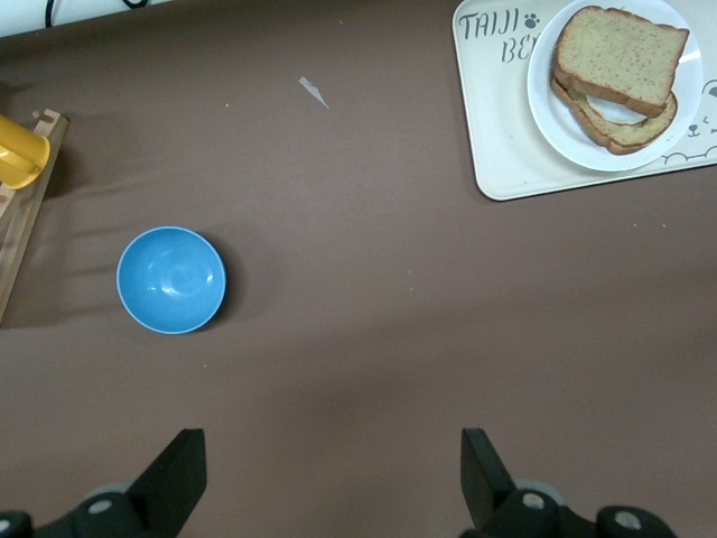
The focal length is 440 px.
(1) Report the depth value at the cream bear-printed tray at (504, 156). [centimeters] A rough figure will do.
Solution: Estimated at 58 cm.
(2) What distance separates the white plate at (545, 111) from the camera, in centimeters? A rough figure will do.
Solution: The depth is 57 cm.
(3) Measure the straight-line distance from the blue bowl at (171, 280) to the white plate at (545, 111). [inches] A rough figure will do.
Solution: It comes to 21 in.
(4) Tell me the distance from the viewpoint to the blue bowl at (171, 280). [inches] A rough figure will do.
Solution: 23 in, roughly.
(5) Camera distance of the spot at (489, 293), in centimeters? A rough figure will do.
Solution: About 59 cm.
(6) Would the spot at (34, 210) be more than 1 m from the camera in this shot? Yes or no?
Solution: No
